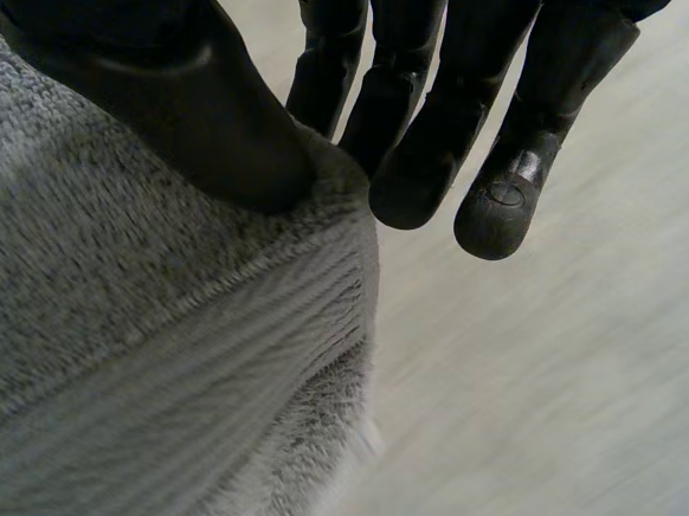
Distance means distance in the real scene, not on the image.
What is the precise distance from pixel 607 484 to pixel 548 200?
1.136ft

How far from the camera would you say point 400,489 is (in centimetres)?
55.3

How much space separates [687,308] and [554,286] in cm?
15.6

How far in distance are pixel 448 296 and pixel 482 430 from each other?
0.543ft

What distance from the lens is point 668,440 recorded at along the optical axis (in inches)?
21.10

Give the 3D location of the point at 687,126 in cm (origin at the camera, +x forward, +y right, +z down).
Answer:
(60.2, 44.6, -17.2)

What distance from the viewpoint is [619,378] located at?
554mm

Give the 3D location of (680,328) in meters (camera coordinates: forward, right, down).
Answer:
(0.558, 0.404, 0.085)

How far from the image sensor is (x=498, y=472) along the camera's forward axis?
548mm

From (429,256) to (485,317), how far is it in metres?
0.105

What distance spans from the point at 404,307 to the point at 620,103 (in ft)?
1.306

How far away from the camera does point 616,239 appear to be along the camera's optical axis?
0.586 m

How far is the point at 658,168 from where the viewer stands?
1.959 ft

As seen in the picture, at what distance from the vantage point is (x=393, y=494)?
55.3cm

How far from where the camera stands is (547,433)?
0.551m

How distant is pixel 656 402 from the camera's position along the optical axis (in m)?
0.544

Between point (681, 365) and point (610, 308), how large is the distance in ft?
0.328

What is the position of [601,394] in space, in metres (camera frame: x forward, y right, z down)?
(0.553, 0.307, 0.163)
